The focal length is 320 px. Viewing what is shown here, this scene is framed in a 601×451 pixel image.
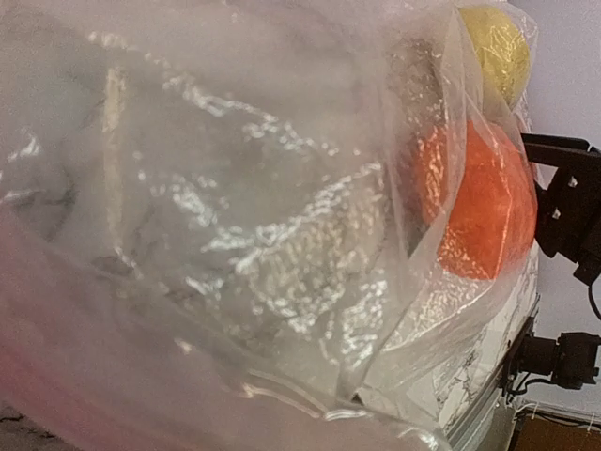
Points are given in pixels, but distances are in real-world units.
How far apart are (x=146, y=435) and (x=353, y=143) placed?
0.141m

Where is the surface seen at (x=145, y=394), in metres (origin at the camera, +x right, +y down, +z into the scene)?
(-0.049, 0.049, 0.080)

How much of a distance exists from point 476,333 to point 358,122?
22.6 cm

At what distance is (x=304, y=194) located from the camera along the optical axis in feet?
0.395

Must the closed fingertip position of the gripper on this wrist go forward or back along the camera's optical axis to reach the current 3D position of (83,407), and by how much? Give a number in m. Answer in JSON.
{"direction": "back", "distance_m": 0.027}

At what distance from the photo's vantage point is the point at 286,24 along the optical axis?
11.3 centimetres

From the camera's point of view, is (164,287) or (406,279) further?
(406,279)

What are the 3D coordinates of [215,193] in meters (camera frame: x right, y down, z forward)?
(-0.028, -0.012, 0.097)

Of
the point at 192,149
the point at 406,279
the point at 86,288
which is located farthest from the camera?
the point at 406,279

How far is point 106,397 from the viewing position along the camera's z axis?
7.2cm

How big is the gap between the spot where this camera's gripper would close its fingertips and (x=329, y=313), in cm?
4.2

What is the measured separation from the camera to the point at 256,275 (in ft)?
0.350

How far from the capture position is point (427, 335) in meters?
0.186

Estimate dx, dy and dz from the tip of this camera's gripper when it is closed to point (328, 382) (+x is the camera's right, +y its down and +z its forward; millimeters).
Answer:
(9, 13, 36)

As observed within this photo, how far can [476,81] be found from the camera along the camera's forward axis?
16.2 cm

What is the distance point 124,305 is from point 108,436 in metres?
0.044

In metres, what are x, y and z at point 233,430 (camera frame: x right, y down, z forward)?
(-0.027, 0.073, 0.099)

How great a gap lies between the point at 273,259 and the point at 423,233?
0.343ft

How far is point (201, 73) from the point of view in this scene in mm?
91

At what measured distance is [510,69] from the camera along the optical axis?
6.05 inches

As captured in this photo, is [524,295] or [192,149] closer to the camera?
[192,149]

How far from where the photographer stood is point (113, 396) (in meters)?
0.073

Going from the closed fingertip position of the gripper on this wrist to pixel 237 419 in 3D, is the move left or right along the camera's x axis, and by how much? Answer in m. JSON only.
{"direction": "left", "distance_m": 0.026}

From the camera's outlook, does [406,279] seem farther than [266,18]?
Yes

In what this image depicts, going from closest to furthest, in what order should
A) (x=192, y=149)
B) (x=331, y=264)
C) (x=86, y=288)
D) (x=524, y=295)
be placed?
(x=86, y=288) < (x=192, y=149) < (x=331, y=264) < (x=524, y=295)

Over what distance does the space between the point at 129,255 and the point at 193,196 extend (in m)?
0.026

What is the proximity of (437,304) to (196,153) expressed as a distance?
0.167 metres
